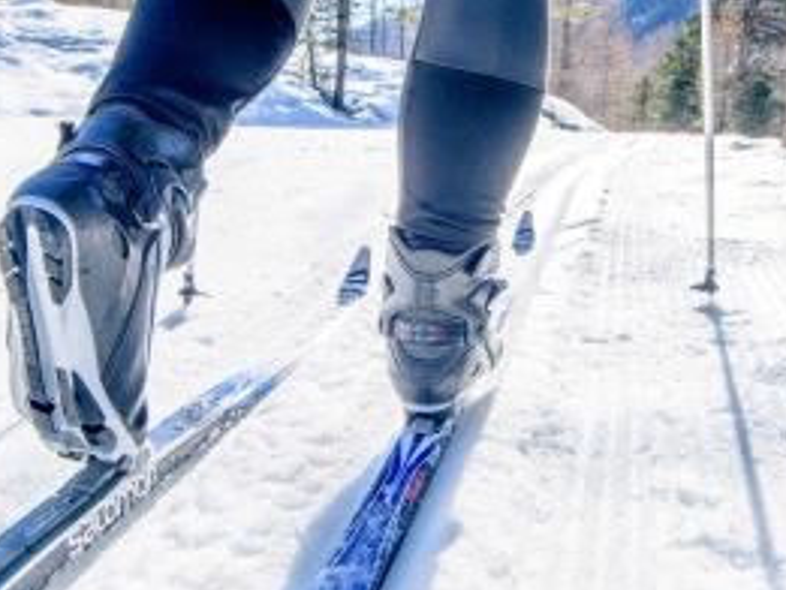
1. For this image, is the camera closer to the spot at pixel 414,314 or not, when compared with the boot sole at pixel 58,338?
no
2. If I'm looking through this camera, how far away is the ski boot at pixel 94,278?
The ski boot at pixel 94,278 sits about 976 mm away.
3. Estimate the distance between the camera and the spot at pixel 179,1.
I'd estimate 1069 mm.
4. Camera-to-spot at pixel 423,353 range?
It's 1276 mm away.
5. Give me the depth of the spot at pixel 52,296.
Around 945 mm.
